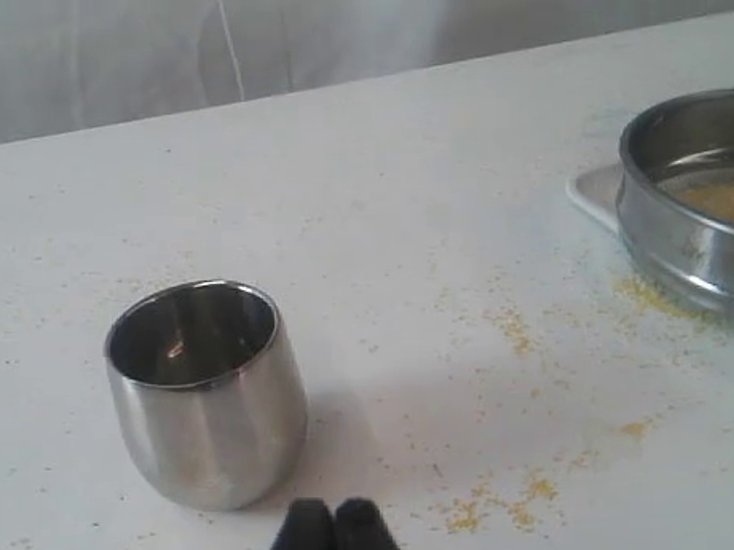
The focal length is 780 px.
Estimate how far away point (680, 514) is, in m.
0.296
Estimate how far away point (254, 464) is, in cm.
29.5
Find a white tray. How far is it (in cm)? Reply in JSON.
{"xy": [591, 190], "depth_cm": 49.5}
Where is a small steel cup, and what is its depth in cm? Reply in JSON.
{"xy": [208, 394], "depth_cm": 27.1}
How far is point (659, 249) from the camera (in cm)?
38.2
